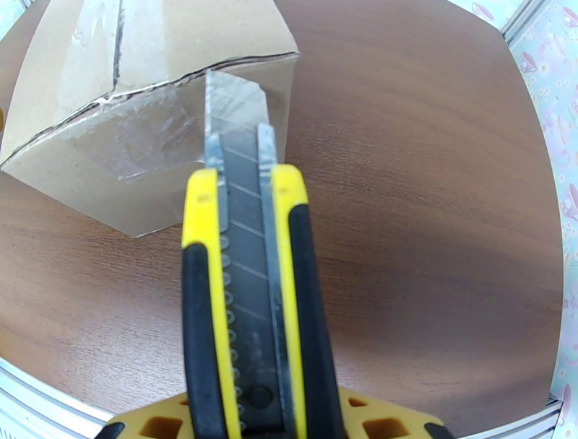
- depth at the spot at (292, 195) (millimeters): 71
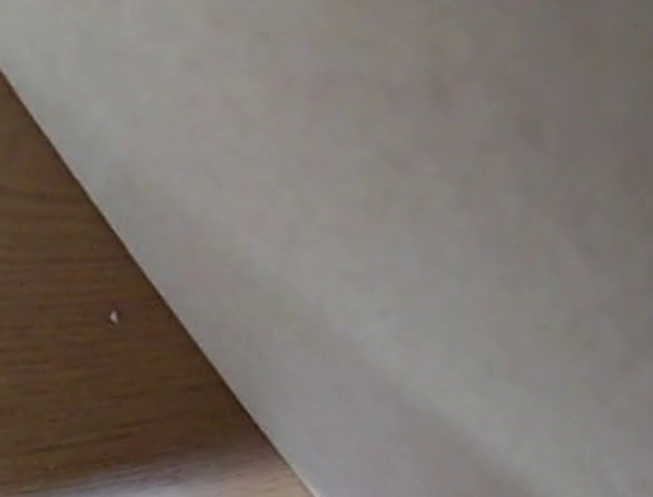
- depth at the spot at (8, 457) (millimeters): 142
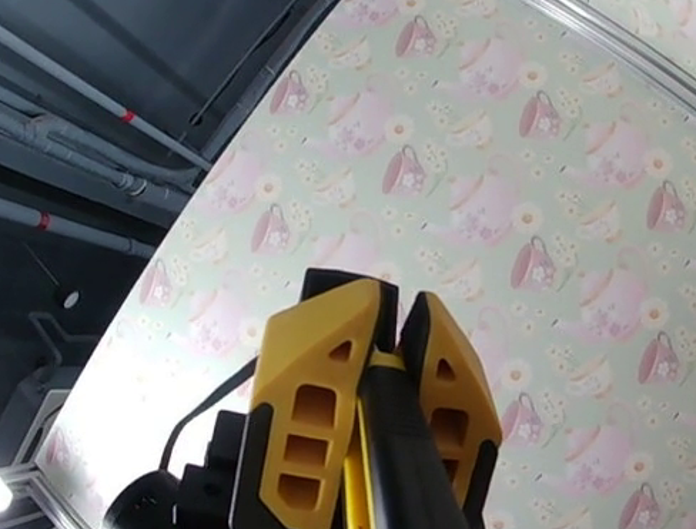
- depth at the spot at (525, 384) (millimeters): 701
